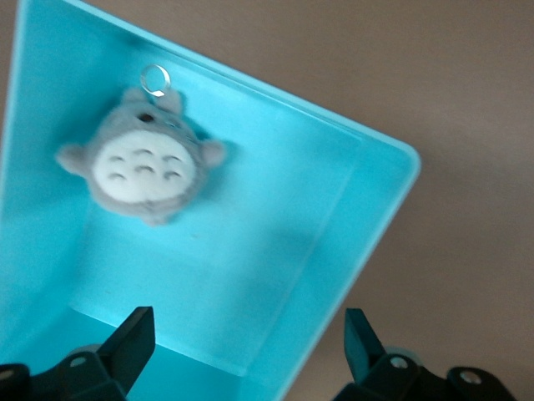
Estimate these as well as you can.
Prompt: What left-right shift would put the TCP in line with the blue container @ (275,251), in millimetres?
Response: 16 mm to the right

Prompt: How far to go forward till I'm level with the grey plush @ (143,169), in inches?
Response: 3.1 in

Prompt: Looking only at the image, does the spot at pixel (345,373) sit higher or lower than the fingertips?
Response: lower

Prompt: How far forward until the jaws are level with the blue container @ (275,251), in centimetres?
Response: 16.1 cm

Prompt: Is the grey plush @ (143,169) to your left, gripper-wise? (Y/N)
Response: Y

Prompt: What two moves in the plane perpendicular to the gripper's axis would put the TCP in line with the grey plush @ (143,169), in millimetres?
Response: 82 mm to the left and 81 mm up

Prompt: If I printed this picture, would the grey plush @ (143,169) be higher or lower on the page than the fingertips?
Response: higher

